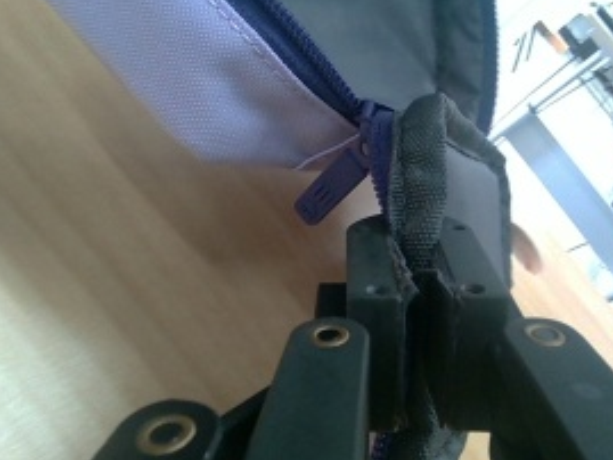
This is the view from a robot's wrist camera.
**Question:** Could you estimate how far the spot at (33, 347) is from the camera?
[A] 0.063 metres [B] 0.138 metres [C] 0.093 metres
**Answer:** B

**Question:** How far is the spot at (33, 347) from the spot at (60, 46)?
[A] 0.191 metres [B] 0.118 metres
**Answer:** B

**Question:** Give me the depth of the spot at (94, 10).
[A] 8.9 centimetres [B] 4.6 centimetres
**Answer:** A

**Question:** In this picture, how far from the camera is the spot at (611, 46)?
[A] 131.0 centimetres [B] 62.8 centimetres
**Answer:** A

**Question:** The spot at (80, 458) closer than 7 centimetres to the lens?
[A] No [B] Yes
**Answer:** A

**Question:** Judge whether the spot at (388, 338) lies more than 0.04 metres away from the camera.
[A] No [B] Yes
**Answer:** B

